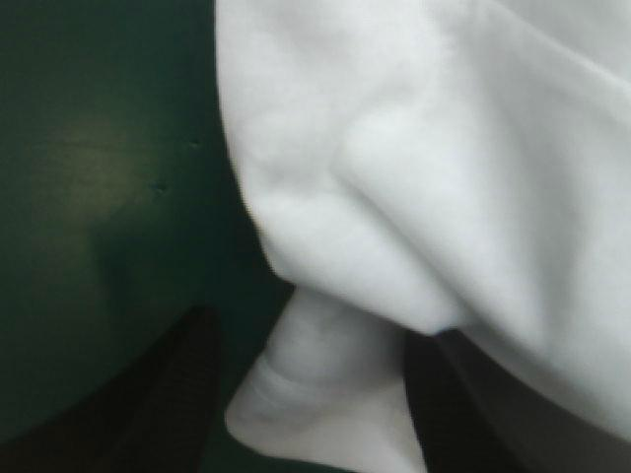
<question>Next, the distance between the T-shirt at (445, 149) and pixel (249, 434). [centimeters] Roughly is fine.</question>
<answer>9 centimeters</answer>
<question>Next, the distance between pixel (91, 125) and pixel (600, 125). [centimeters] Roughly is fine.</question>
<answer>10 centimeters</answer>
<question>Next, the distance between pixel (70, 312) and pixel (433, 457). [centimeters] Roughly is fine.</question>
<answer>9 centimeters</answer>
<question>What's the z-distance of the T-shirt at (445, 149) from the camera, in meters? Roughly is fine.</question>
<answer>0.09 meters</answer>
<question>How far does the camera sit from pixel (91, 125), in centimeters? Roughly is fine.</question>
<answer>10 centimeters</answer>
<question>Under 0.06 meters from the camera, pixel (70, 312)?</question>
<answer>no</answer>
